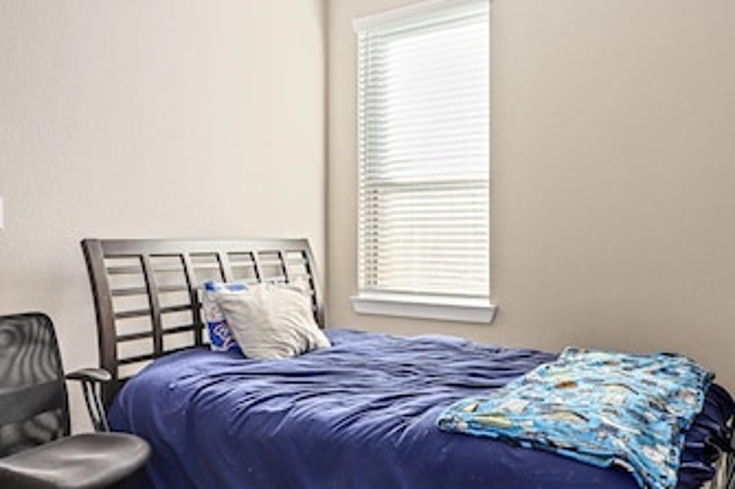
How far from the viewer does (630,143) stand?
347 cm

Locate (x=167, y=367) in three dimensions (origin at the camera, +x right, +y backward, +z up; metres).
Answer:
(-0.77, -2.70, -0.47)

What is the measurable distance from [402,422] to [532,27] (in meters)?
2.40

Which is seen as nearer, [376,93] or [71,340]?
[71,340]

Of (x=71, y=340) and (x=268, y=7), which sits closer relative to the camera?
(x=71, y=340)

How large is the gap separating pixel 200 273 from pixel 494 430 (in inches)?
75.5

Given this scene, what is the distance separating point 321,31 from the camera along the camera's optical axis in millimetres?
4389

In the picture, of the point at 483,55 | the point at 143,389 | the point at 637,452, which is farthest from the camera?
the point at 483,55

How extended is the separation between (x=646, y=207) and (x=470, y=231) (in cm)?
91

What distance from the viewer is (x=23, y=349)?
2.43 meters

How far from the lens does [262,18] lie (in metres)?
3.89

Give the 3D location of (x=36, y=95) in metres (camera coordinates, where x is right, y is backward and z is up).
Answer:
(-1.30, -2.72, 0.59)

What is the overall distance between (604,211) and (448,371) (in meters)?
1.31

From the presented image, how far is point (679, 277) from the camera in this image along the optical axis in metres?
3.36

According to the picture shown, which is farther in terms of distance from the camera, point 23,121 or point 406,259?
point 406,259

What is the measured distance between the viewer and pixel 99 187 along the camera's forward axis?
299cm

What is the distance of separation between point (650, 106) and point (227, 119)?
2044mm

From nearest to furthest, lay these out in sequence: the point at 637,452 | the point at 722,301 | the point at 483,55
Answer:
the point at 637,452 < the point at 722,301 < the point at 483,55

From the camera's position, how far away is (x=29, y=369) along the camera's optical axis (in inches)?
95.7

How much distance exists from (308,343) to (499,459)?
4.73 ft

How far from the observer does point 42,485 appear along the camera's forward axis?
195 cm

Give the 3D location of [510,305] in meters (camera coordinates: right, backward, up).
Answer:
(0.73, -3.81, -0.32)

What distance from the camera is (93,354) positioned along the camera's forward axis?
2.98 m
